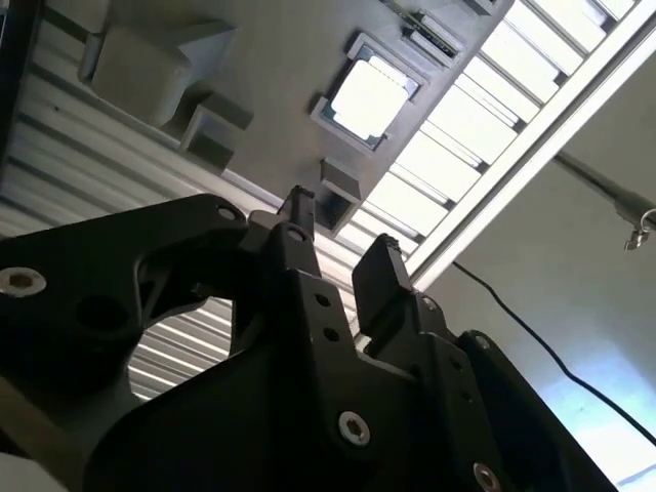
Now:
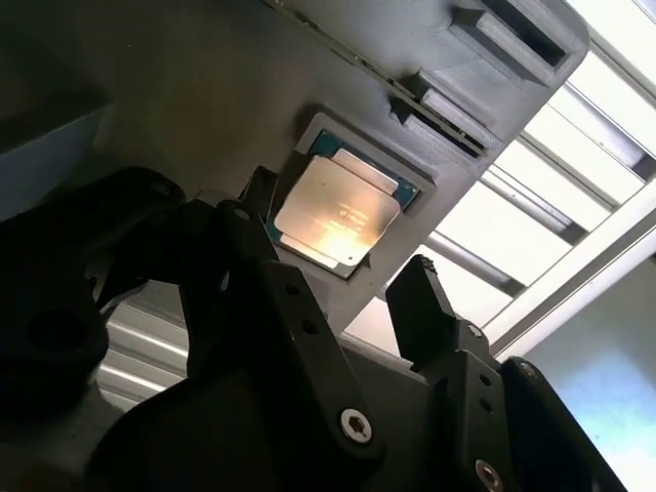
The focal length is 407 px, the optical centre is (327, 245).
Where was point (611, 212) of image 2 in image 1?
[539, 109]
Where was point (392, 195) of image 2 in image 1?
[403, 87]
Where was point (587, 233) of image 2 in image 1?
[526, 124]
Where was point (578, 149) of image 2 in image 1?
[515, 64]
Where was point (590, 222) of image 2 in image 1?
[527, 116]
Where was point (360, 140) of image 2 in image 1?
[385, 51]
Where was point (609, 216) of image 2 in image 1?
[538, 112]
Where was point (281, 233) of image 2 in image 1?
[334, 112]
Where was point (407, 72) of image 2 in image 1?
[412, 11]
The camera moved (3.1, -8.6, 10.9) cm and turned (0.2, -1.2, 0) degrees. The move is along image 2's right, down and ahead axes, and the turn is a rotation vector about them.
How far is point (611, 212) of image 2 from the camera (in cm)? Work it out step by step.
In image 1: (539, 109)
Lens distortion: small
With the camera's turn undone = (539, 109) rotated by (-0.2, 1.2, 0) degrees = (550, 109)
Shift in y = 109 − 212 = -103 px
Pixels from centre = 109 − 245 = -136 px
Depth = (focal length × move down − pixels from centre × move ahead) ÷ shift = (407 × (-8.6) − (-136) × 10.9) ÷ (-103) = (-3500.2 − (-1482.4)) ÷ (-103) = -2017.8 ÷ (-103) = 19.6 cm
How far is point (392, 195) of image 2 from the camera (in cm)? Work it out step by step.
In image 1: (403, 87)
Lens distortion: small
With the camera's turn undone = (403, 87) rotated by (-0.2, 1.2, 0) degrees = (412, 88)
Shift in y = 88 − 195 = -107 px
Pixels from centre = 88 − 245 = -157 px
Depth = (focal length × move down − pixels from centre × move ahead) ÷ shift = (407 × (-8.6) − (-157) × 10.9) ÷ (-107) = (-3500.2 − (-1711.3)) ÷ (-107) = -1788.9 ÷ (-107) = 16.7 cm
